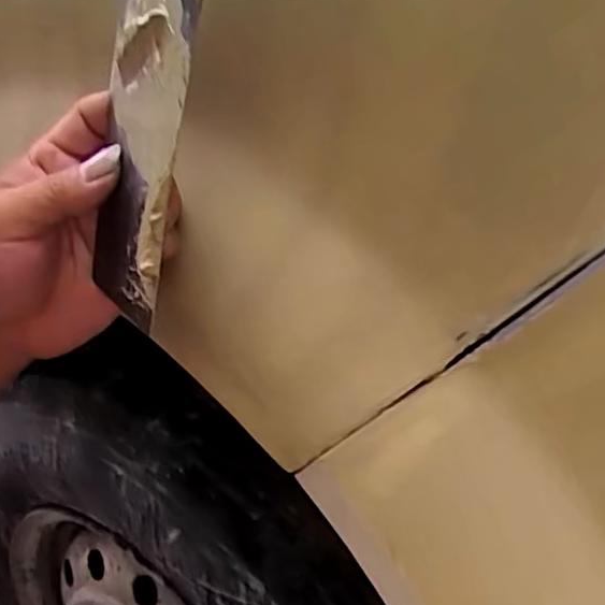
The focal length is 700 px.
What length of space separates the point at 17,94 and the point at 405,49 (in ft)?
0.849

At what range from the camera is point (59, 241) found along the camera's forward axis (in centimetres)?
30.5

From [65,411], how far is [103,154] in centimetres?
25.4

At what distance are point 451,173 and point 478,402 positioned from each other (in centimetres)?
9.0

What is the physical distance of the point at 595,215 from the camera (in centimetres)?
24.2

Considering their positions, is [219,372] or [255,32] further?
[219,372]

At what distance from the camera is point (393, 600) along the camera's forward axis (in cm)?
30.1

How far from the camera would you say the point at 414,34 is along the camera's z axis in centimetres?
26.7

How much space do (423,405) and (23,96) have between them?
0.990ft

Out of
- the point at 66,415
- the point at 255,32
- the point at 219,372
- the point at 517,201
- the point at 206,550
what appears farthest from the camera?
the point at 66,415

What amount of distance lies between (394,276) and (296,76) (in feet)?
0.298

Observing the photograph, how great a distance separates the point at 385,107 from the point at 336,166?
3.0cm

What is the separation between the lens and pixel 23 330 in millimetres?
315

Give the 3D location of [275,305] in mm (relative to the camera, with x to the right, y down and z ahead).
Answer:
(-12, 2, 308)

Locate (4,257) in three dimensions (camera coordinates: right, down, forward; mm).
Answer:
(-126, -19, 292)

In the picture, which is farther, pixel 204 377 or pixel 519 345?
pixel 204 377

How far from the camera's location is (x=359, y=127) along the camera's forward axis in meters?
0.287

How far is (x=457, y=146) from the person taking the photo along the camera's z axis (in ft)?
0.897

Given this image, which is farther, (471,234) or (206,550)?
(206,550)

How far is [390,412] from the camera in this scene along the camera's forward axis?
29.5 cm

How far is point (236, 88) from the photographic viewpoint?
30.0cm

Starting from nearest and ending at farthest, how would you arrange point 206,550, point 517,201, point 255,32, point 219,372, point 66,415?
point 517,201 < point 255,32 < point 219,372 < point 206,550 < point 66,415

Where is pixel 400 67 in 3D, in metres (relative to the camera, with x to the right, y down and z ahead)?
(0.036, -0.088, 0.273)
